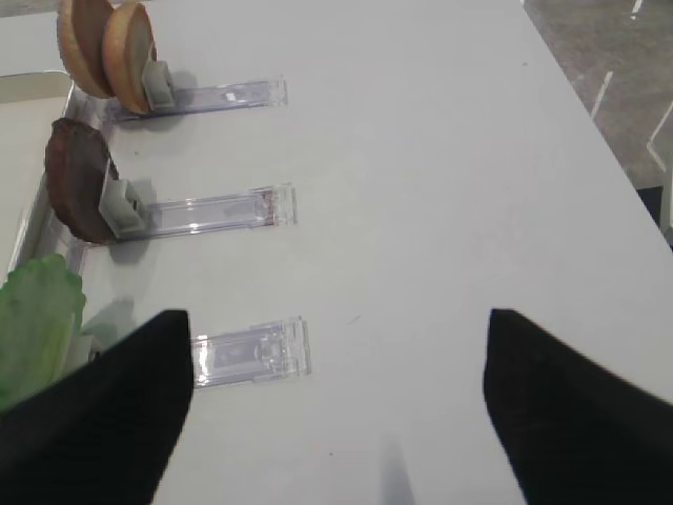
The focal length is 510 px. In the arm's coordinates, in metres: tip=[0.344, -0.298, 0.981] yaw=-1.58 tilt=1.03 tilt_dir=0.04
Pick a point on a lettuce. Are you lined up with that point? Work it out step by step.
Lettuce: pixel (36, 317)
Where the gripper would land, going straight down: (361, 499)
Gap right in the image ≈ -0.153 m
Gap up in the image ≈ 0.066 m
Image right, in the arm's axes = (cos(yaw), sin(yaw)) = (cos(-1.58), sin(-1.58)) = (-0.009, -1.000)
Image up, in the arm's axes = (-sin(yaw), cos(yaw)) = (1.000, -0.009)
Move = gap right * image right + gap up * image up = -0.153 * (-0.009, -1.000) + 0.066 * (1.000, -0.009) = (0.067, 0.152) m
Target = tip + move = (0.344, -0.298) + (0.067, 0.152) = (0.411, -0.146) m
Distance to move = sqrt(0.067^2 + 0.152^2) = 0.166 m
Lined up (within 0.02 m)? 0.166 >= 0.02, so no
